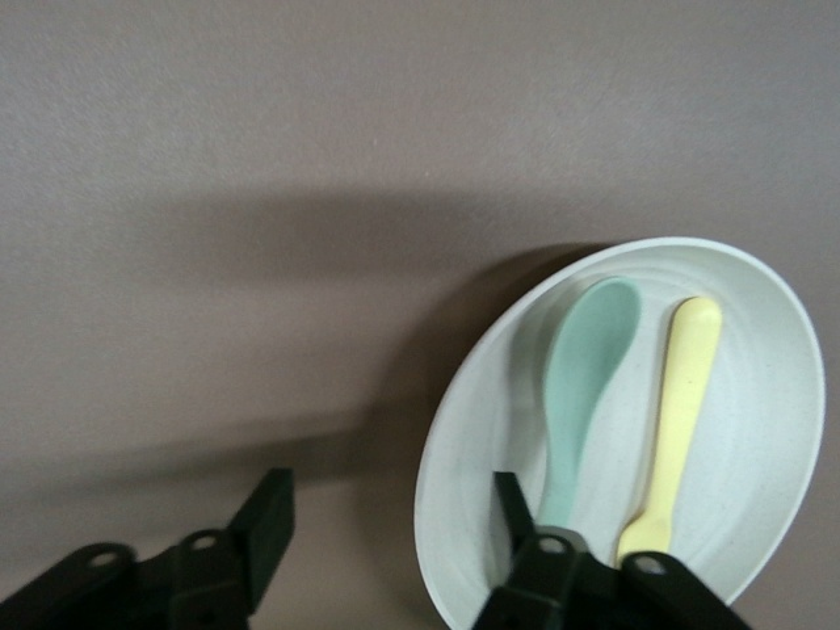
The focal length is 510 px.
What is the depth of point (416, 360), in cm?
19.7
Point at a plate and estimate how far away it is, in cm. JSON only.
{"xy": [460, 524], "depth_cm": 21.3}
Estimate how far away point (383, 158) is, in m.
0.176
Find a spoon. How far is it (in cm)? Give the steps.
Position in the image: (584, 379)
Edge pixels: (543, 484), (615, 278)
Span in pixels = sqrt((615 - 543)^2 + (484 - 278)^2) = 218 px
Physical span: about 9.2 cm
Distance from the camera = focal length * physical span / span in pixels = 510 * 9.2 / 218 = 21.5 cm
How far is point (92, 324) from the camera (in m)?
0.160
